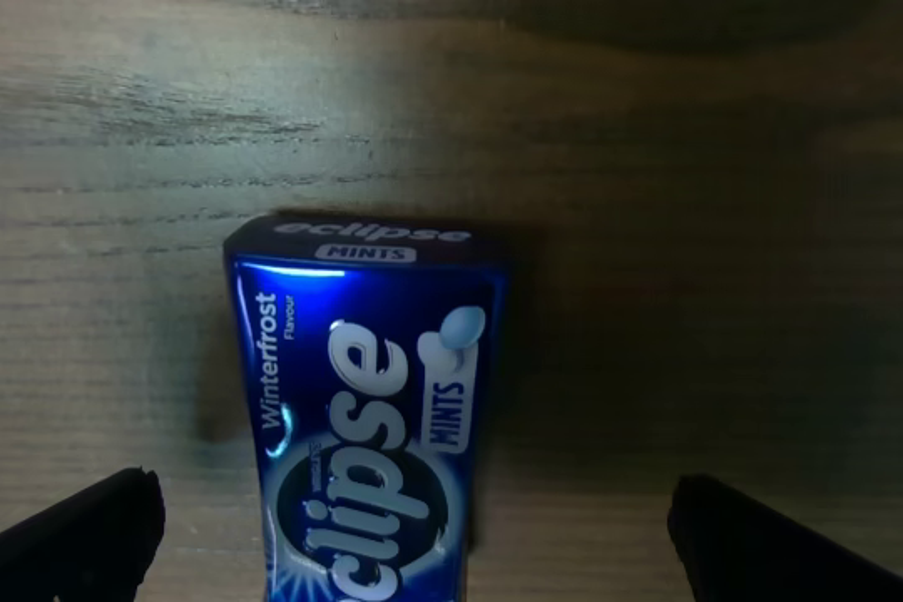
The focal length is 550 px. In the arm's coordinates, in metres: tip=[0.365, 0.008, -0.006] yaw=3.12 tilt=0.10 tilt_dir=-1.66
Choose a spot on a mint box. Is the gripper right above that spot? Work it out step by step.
Mint box: at (367, 437)
Going straight down, the gripper lands at: (423, 474)
Gap right in the picture ≈ -0.008 m
Gap up in the picture ≈ 0.018 m
Picture right, in the arm's axes = (cos(yaw), sin(yaw)) = (cos(3.12), sin(3.12)) = (-1.000, 0.022)
Picture up, in the arm's axes = (-sin(yaw), cos(yaw)) = (-0.022, -1.000)
Move = gap right * picture right + gap up * picture up = -0.008 * (-1.000, 0.022) + 0.018 * (-0.022, -1.000) = (0.008, -0.018) m
Goal = tip + move = (0.365, 0.008) + (0.008, -0.018) = (0.373, -0.010) m
Distance to move = sqrt(0.008^2 + (-0.018)^2) = 0.01970 m
Lined up (within 0.02 m)? 0.01970 < 0.02, so yes
